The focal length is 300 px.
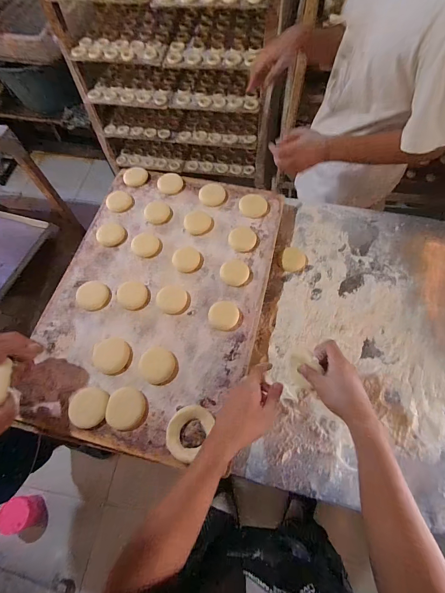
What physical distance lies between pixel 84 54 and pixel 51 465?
1.823m

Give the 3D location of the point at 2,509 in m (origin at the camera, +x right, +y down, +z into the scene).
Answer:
(-0.906, 0.877, 1.237)

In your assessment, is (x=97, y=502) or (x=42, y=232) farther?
(x=42, y=232)

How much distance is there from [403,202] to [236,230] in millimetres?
1566

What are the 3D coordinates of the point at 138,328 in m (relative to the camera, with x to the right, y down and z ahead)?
(-0.167, 0.063, 0.593)

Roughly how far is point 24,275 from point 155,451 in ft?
4.849

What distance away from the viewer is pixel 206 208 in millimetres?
714

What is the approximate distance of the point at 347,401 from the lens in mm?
435

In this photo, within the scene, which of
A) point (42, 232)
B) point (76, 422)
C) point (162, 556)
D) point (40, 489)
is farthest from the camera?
point (42, 232)

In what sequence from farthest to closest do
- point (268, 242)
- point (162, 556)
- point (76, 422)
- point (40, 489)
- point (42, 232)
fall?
point (42, 232), point (40, 489), point (268, 242), point (76, 422), point (162, 556)

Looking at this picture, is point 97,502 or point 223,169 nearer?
point 97,502

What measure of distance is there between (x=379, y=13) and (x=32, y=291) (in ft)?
5.843

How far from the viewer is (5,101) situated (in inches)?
75.56

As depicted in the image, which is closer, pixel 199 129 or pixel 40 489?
pixel 40 489

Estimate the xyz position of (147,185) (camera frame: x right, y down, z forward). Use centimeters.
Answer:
(-18.9, -27.8, 75.3)

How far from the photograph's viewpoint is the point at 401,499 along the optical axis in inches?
14.82

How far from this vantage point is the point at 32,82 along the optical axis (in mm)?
1536

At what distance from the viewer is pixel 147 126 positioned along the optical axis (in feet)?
5.437

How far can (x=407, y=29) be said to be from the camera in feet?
1.801

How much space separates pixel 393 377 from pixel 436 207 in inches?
60.49

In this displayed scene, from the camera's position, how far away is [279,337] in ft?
2.035

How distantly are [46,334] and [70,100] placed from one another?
5.173ft

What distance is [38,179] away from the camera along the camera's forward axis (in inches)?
59.56
